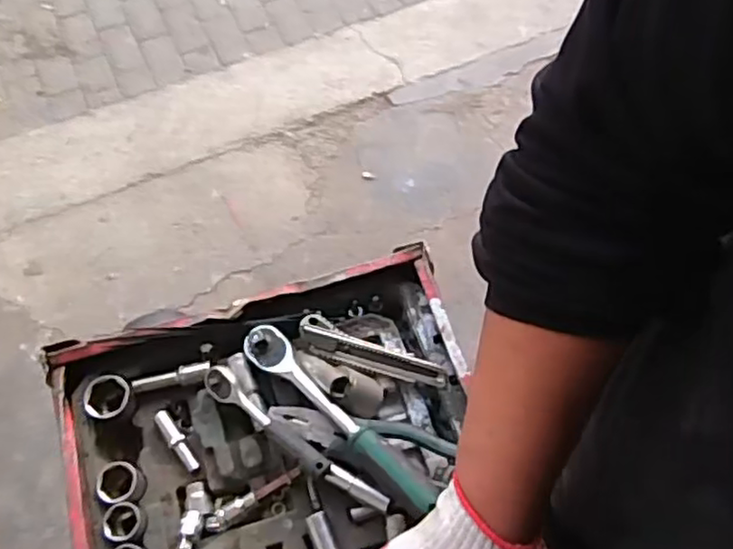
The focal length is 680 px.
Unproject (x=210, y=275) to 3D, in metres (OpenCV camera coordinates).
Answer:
(-0.364, 0.003, 1.574)

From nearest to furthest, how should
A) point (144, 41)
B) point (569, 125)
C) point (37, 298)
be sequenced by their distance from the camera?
1. point (569, 125)
2. point (37, 298)
3. point (144, 41)

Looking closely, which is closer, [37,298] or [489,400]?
[489,400]

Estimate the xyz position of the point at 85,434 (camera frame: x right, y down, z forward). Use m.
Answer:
(-0.259, 0.148, 0.624)

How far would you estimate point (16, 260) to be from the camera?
1.567m

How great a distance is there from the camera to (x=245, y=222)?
1624 millimetres

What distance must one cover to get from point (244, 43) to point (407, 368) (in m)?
1.628

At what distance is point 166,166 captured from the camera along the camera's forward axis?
1720mm

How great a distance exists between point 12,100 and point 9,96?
19 millimetres

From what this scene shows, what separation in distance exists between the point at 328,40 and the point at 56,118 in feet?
2.652

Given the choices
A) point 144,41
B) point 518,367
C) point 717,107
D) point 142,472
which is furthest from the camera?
point 144,41

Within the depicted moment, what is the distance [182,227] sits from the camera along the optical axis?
162.0 centimetres

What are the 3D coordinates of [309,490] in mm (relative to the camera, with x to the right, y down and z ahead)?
(-52, 196, 612)

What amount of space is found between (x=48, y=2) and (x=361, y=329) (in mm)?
1905

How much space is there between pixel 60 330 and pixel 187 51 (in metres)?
0.941

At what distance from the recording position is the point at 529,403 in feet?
1.243

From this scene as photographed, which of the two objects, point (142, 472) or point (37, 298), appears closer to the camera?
point (142, 472)

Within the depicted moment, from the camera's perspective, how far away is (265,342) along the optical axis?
25.19 inches

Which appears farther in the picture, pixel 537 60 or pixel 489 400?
pixel 537 60

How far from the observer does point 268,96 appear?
186.9 cm

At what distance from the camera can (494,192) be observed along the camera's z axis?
384mm

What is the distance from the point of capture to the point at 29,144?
5.960 ft

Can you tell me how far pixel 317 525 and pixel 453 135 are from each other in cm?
130.8
